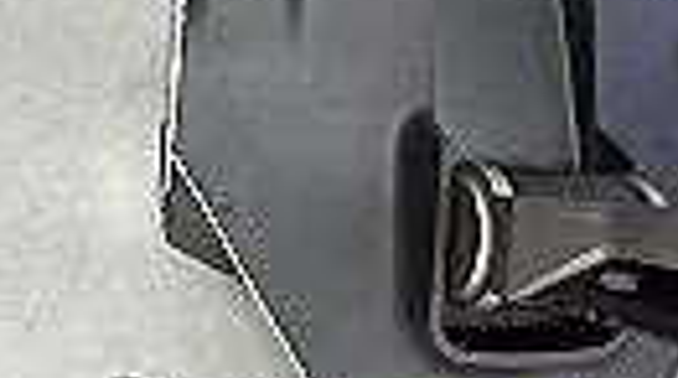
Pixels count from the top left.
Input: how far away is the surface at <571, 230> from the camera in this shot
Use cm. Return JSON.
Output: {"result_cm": 30.8}
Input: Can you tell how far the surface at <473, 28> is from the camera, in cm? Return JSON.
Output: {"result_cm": 51.1}
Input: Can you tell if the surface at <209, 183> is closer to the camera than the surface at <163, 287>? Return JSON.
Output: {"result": true}
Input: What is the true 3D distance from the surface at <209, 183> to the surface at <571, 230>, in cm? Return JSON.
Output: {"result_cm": 28.1}
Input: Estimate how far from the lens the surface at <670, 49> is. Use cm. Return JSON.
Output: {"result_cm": 52.3}
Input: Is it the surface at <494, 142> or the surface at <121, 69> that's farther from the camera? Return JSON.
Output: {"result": "surface at <121, 69>"}
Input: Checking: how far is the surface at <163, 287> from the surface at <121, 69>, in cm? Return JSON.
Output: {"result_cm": 31.3}
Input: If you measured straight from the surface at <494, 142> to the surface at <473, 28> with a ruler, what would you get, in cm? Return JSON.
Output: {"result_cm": 13.0}
